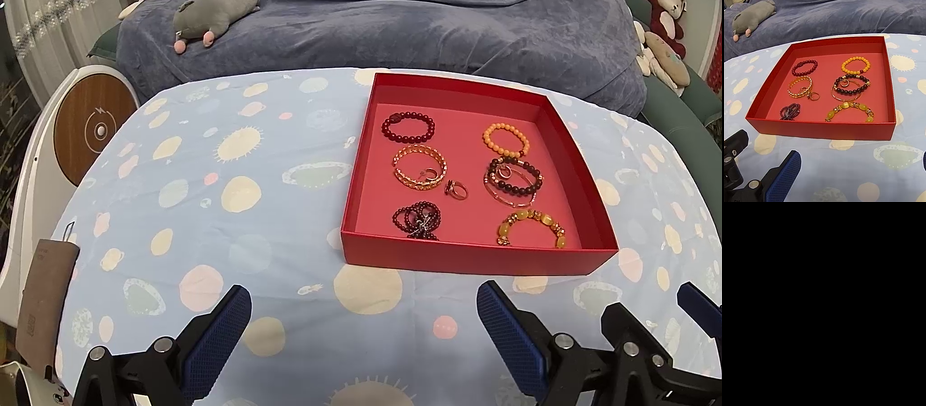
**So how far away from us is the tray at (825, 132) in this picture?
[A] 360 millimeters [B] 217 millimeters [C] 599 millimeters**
B

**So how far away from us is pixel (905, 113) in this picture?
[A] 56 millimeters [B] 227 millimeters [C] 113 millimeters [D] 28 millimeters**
B

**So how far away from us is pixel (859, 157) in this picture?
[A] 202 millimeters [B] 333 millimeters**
A

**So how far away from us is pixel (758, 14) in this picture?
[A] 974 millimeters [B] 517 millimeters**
A

